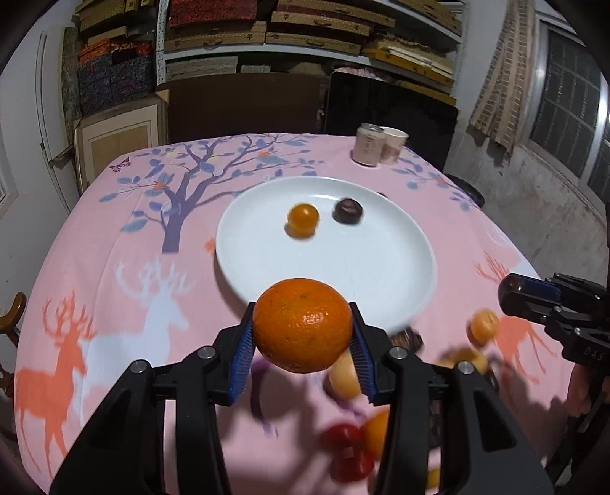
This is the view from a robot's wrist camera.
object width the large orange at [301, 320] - 4.3 centimetres
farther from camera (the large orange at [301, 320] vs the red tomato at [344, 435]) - the red tomato
